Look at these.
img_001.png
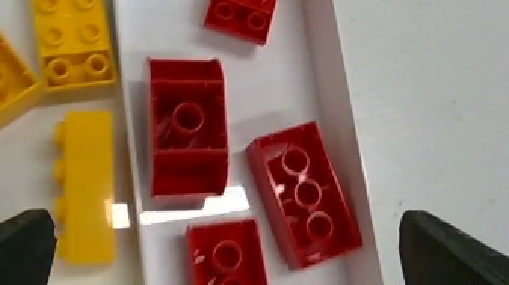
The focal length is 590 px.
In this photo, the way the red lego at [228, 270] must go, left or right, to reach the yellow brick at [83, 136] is left.
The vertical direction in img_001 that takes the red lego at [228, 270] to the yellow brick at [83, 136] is up.
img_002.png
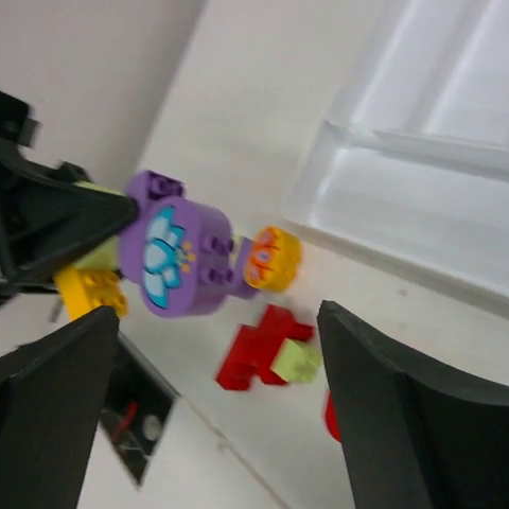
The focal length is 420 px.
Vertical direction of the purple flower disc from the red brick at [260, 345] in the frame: up
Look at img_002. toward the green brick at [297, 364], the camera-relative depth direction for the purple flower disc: farther
